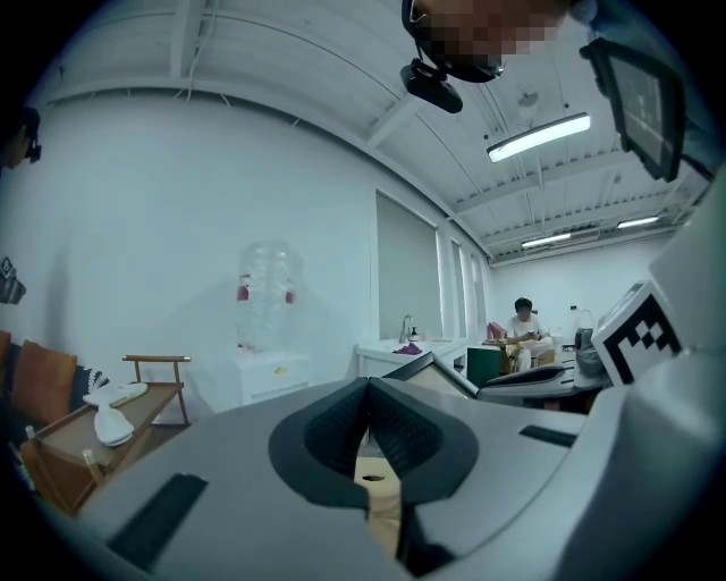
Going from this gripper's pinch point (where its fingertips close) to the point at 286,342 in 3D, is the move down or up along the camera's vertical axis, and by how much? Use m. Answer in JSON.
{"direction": "down", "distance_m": 0.169}

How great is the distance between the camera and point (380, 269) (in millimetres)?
1597

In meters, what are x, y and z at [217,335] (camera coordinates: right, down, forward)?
(-0.784, 0.235, 0.728)

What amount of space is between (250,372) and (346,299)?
0.85 m

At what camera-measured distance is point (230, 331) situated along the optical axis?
776mm

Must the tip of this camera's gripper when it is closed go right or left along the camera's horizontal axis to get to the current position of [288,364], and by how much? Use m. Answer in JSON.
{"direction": "left", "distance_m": 0.300}

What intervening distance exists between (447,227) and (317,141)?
7.732 ft

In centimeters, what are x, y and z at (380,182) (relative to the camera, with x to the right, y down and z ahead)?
(17.5, -124.2, 175.6)

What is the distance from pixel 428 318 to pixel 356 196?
1.62 metres

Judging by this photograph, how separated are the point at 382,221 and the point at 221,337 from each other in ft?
5.55

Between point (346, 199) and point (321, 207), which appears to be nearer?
point (321, 207)

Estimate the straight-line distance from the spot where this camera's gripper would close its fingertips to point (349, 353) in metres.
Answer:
1.18

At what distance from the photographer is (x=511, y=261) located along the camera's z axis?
3716 mm

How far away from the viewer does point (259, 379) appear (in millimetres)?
496

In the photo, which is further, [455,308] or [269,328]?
[455,308]

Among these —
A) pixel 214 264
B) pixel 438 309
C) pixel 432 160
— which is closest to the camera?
pixel 214 264

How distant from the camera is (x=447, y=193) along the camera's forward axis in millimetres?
2297

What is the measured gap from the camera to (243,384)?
0.45 m

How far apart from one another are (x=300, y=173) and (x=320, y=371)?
1.48 metres

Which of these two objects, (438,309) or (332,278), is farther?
(438,309)

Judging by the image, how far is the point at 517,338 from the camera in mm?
1666

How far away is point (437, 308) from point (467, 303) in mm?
1308

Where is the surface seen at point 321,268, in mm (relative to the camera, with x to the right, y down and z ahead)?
(-304, -159, 1168)

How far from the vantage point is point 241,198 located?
87.0 centimetres

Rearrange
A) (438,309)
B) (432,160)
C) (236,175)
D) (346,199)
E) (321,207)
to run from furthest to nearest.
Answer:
1. (438,309)
2. (432,160)
3. (346,199)
4. (321,207)
5. (236,175)

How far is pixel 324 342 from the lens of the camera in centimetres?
110.2

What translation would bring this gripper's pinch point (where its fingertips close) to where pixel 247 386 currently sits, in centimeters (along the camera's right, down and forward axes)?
(-39.8, 26.4, 35.2)
